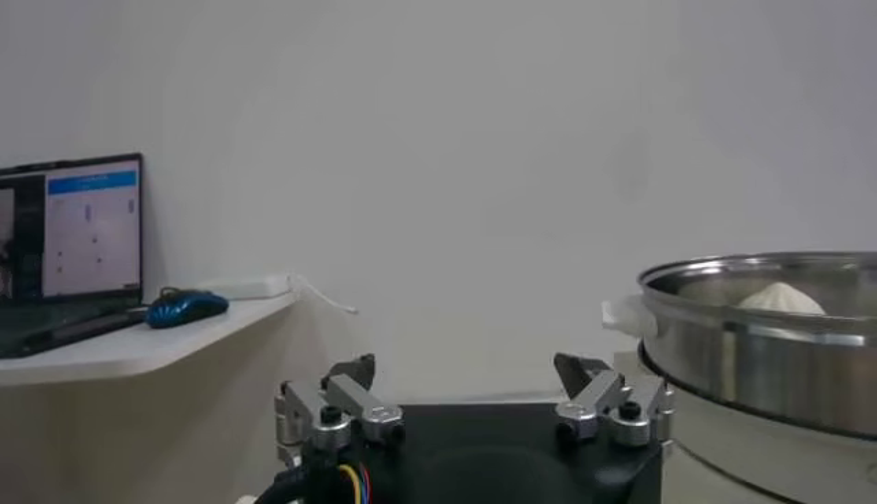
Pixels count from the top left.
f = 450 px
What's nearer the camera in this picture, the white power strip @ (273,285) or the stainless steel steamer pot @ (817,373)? stainless steel steamer pot
